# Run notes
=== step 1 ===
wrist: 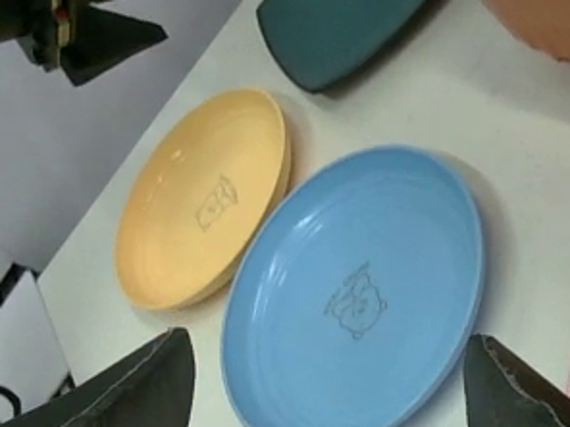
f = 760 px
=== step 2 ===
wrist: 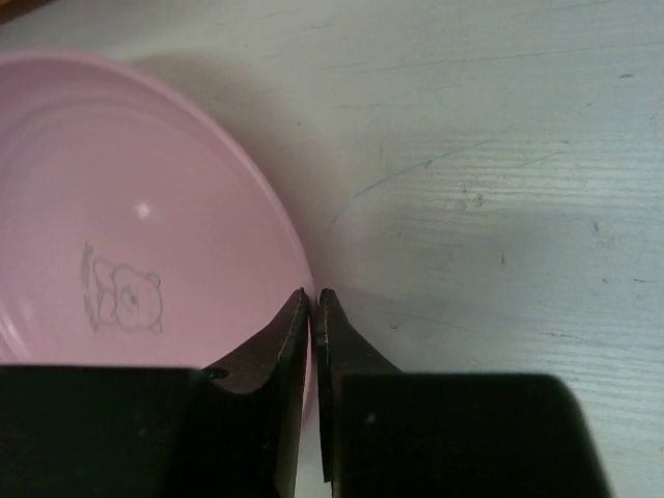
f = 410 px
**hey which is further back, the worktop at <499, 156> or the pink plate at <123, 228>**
The pink plate.

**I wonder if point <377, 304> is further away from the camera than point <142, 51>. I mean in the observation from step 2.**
No.

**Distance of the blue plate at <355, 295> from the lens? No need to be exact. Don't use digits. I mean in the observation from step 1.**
Nineteen inches.

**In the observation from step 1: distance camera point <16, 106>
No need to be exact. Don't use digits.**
Thirty inches.

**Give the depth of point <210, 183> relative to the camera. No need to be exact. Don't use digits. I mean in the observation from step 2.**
Seven inches.

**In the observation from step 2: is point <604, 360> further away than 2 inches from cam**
Yes.

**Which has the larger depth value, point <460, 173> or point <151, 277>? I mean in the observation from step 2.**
Point <151, 277>.

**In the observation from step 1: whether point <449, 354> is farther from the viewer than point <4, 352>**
No.

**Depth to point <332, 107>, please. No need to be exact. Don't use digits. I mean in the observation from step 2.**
Six inches.

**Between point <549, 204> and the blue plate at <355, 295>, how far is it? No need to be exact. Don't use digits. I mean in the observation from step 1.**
Five inches.

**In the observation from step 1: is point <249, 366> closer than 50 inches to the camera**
Yes.

